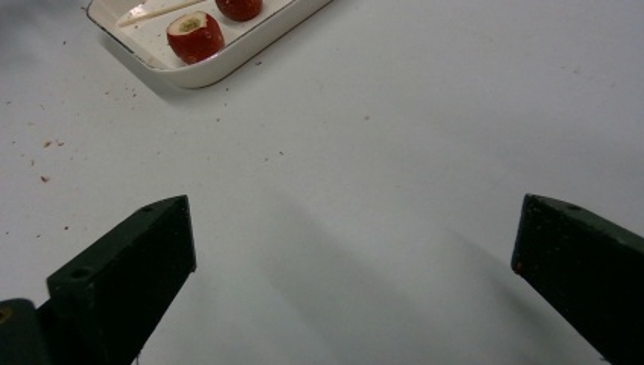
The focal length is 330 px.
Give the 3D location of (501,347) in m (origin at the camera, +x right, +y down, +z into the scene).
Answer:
(0.053, 0.049, 0.097)

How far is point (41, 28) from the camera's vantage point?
0.272 metres

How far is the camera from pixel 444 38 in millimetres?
177

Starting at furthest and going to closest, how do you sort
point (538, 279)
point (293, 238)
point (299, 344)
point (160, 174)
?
point (160, 174) → point (293, 238) → point (299, 344) → point (538, 279)

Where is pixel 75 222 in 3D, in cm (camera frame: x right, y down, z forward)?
(-11.4, 1.9, 15.1)

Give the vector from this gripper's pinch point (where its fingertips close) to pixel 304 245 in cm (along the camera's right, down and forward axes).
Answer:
(-1.5, 1.8, 1.3)

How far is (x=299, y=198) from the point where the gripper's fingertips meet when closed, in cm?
3.1

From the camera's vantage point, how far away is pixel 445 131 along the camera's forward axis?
0.143 m

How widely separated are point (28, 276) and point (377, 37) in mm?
204

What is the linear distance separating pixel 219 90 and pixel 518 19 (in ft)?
0.549

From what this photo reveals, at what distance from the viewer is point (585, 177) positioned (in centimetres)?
12.1

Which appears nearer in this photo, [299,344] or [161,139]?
[299,344]

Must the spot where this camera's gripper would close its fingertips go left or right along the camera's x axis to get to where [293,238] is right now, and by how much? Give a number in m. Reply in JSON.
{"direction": "left", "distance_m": 0.019}

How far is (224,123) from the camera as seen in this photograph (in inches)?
6.71

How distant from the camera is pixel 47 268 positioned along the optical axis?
0.140 meters

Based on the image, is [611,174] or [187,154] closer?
[611,174]

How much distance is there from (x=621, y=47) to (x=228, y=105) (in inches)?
7.55

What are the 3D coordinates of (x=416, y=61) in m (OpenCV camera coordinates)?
(0.050, -0.062, 0.171)

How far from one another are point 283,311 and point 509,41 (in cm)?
16.8

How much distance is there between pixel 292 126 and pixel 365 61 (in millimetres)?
56

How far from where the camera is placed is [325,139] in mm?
153

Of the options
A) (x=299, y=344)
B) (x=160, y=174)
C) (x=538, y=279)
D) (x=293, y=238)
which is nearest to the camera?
(x=538, y=279)

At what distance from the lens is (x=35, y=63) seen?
0.241 metres

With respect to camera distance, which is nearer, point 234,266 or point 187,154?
point 234,266

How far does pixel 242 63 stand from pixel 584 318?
0.610 ft

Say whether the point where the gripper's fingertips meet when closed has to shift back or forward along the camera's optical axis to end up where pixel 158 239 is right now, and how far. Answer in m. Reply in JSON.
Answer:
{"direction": "back", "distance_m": 0.036}

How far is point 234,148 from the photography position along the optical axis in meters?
0.160
